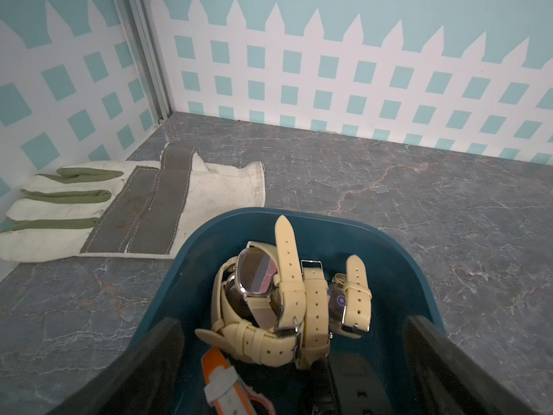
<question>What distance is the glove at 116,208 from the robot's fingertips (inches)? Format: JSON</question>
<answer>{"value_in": 9.6}</answer>
